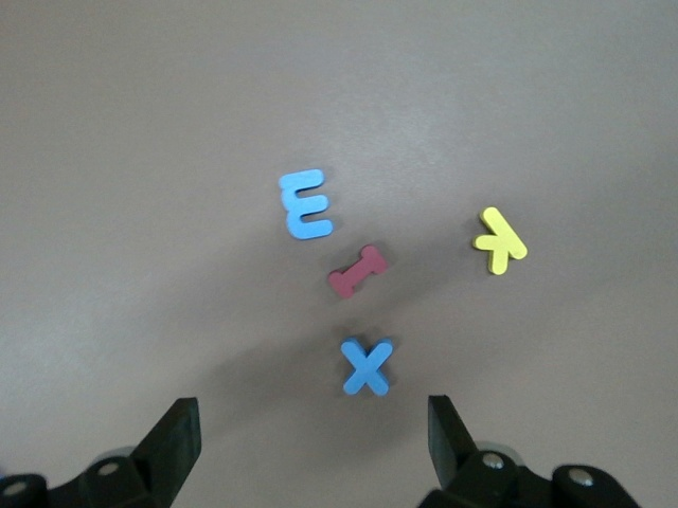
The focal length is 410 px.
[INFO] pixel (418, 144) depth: 22 centimetres
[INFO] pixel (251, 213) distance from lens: 23 centimetres
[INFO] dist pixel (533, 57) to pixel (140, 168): 22 centimetres
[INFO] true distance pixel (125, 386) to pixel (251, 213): 13 centimetres
